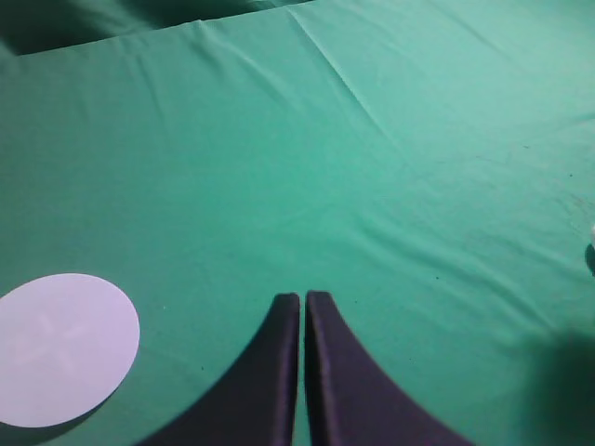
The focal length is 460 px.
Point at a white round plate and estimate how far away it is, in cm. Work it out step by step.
Position in the image: (69, 325)
Edge pixels: (69, 274), (69, 420)
Span in pixels = 420 - 274 = 146 px
Physical span ≈ 11.5 cm
Distance from the camera = focal length · physical span / span in pixels = 460 · 11.5 / 146 = 36.2 cm
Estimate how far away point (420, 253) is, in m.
0.417
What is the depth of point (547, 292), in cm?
39.7
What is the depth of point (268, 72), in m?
0.577
